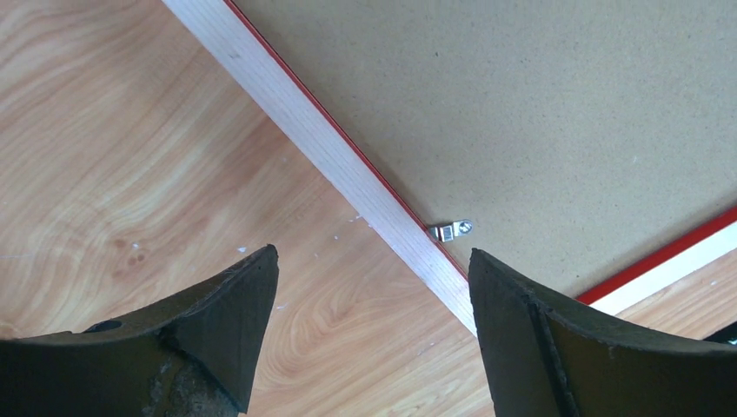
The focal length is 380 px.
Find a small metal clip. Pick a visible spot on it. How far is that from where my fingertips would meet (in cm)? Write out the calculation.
Where the fingertips would meet: at (371, 256), depth ≈ 14.9 cm
Small metal clip: at (443, 232), depth ≈ 17.9 cm
Forward = object depth - fingertip depth = 17.9 - 14.9 = 3.0 cm
Right of the fingertips ≈ 3.4 cm
Down from the fingertips ≈ -0.8 cm
Total distance = √(forward² + right² + down²) = √(3.0² + 3.4² + (-0.8)²) = 4.6 cm
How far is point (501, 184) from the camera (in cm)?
17.5
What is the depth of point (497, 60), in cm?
14.9
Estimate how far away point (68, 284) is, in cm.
19.1
